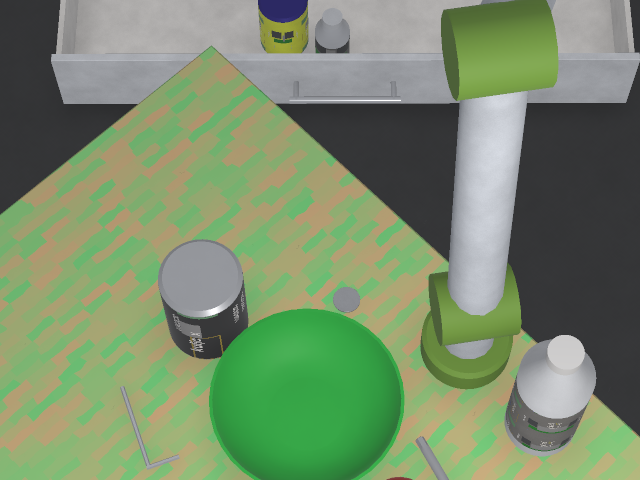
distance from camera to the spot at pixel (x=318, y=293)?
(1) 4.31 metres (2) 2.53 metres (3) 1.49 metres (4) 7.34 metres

(3) 1.49 metres

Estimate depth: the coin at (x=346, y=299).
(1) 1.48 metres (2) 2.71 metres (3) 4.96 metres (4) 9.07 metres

(1) 1.48 metres

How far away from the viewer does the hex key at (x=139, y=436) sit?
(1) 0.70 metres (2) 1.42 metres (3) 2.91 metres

(2) 1.42 metres

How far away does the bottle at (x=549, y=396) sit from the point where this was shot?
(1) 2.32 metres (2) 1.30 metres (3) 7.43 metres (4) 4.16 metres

(2) 1.30 metres

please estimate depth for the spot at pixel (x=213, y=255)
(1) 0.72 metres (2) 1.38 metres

(2) 1.38 metres

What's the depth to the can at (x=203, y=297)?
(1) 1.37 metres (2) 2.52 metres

(1) 1.37 metres

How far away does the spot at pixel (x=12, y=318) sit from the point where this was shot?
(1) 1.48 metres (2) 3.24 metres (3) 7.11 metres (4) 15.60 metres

(1) 1.48 metres

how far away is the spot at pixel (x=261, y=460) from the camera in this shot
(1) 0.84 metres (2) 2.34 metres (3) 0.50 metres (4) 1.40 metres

(4) 1.40 metres

